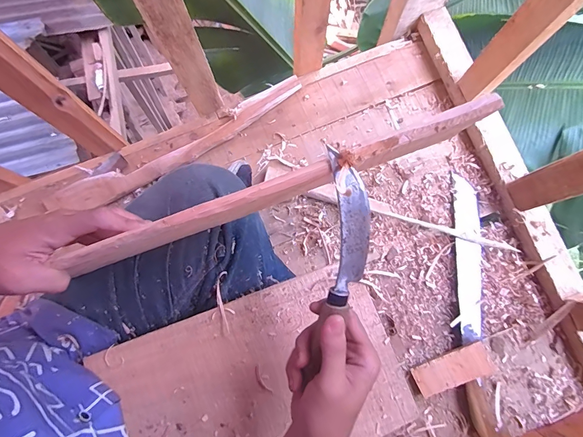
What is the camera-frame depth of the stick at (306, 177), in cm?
25.6
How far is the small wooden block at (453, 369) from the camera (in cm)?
53.2
